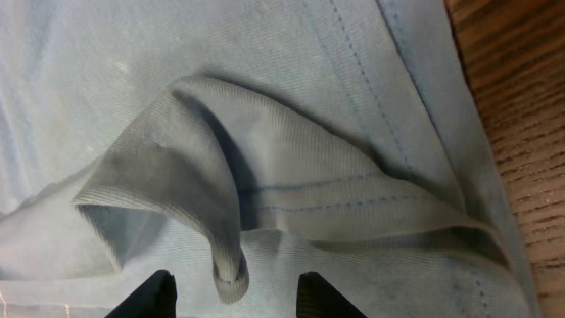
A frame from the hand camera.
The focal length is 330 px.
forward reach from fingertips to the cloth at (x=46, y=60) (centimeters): 7.8
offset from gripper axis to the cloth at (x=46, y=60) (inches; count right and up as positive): [-3.3, 2.1]
